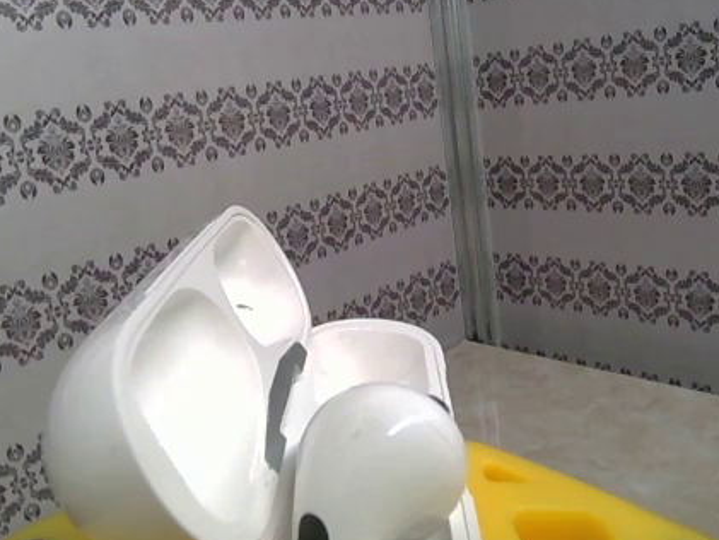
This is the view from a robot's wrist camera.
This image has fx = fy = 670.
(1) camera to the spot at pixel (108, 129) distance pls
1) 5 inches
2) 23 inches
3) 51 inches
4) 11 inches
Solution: 2
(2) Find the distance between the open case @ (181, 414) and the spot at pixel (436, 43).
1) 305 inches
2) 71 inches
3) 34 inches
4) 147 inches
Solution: 3
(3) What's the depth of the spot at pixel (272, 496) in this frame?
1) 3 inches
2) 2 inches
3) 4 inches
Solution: 1
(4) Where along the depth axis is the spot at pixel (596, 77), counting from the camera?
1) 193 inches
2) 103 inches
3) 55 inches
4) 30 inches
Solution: 4
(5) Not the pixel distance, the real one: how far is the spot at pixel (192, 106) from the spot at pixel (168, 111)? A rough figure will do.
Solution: 1 inch
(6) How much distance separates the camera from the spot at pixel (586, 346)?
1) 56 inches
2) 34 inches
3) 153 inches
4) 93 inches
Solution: 2
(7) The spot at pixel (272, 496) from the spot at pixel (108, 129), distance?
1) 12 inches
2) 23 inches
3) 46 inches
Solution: 2
